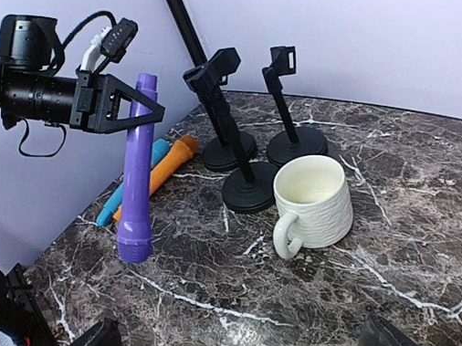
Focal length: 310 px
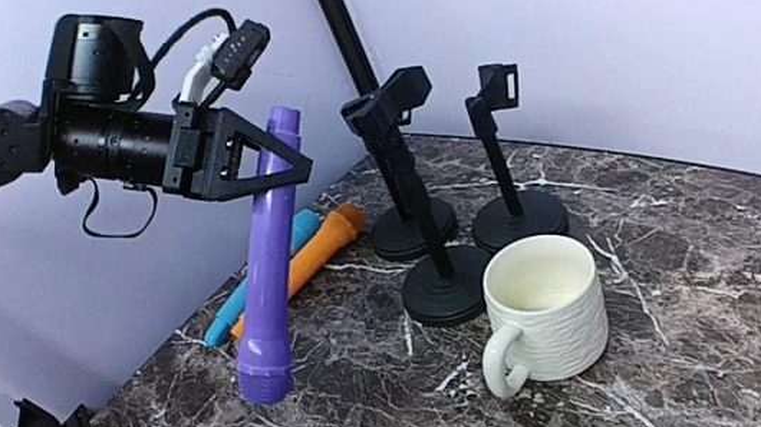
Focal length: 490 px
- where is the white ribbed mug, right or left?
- Right.
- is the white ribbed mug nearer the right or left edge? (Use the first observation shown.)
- Right.
